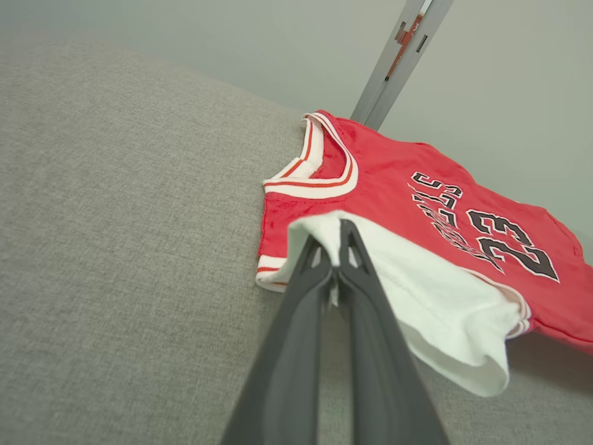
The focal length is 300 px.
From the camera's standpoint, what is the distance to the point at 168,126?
27.0cm

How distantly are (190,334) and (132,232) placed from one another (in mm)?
72

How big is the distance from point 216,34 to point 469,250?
25.05 inches

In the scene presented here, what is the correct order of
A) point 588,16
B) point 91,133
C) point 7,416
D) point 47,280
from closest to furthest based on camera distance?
point 7,416, point 47,280, point 91,133, point 588,16

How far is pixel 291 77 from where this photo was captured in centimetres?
66.2

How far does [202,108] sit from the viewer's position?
0.311 metres

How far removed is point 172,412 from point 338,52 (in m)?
0.668

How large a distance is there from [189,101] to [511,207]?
0.417 meters

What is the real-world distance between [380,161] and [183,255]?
0.794ft

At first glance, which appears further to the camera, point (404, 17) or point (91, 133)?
point (404, 17)

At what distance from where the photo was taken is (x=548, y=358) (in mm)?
222

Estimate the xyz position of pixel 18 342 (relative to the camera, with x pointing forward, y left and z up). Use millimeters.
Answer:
(137, 120, -52)

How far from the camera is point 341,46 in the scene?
23.95 inches

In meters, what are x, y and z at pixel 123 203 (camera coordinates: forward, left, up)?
(0.199, 0.109, 0.013)

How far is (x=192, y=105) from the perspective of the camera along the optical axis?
12.18 inches

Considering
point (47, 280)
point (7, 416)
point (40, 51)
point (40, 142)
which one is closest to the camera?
point (7, 416)

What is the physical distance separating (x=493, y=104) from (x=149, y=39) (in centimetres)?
77.6

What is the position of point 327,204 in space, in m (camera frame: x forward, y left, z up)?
(0.254, -0.026, 0.016)

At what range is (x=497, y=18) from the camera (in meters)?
0.537

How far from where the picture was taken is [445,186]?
0.355m

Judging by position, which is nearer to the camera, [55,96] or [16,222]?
[16,222]

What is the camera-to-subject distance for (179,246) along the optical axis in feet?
0.622

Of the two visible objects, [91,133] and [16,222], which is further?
[91,133]
